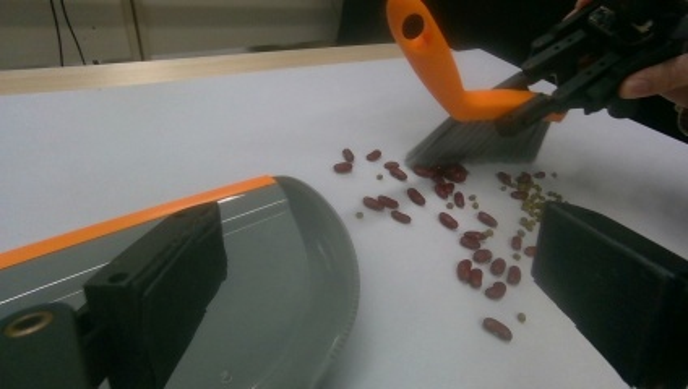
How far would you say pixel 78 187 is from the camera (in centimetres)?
22.1

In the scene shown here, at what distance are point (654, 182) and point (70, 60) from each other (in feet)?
4.782

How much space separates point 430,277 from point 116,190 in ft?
0.682

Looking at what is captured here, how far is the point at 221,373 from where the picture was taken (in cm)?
15.5

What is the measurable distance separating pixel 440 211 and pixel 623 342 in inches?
8.13

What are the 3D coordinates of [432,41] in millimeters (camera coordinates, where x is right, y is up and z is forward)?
(54, 95, 216)

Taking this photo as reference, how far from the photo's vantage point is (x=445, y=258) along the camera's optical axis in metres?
0.234

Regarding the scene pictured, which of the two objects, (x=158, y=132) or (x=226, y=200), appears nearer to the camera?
(x=226, y=200)

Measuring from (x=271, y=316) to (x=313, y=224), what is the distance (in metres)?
0.060

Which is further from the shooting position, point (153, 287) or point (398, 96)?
point (398, 96)

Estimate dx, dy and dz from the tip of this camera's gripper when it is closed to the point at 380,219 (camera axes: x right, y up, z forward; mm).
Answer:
(16, -10, 137)

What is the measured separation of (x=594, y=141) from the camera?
426 mm

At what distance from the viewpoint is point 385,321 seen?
0.624 ft

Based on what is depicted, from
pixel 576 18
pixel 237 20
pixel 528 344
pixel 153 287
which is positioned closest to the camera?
pixel 153 287

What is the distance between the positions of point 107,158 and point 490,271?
27.5 centimetres

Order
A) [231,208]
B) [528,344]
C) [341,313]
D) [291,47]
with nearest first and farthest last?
1. [341,313]
2. [528,344]
3. [231,208]
4. [291,47]

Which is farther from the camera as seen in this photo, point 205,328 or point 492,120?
point 492,120

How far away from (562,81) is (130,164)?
1.121 ft

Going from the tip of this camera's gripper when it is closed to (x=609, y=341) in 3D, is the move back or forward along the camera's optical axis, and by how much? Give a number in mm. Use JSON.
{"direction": "back", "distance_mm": 45}

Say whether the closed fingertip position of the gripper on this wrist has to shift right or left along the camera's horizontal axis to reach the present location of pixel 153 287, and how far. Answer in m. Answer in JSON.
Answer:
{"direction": "left", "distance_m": 0.043}

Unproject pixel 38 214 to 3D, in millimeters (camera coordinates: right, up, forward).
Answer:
(-175, -11, 200)

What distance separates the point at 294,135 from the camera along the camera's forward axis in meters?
0.312

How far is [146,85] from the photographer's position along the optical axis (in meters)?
0.328

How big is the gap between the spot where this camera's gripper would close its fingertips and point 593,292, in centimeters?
6.0

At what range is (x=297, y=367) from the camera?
157 millimetres

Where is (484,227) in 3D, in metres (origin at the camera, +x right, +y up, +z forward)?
(0.105, -0.025, 0.265)

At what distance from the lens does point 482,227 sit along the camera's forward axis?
264 mm
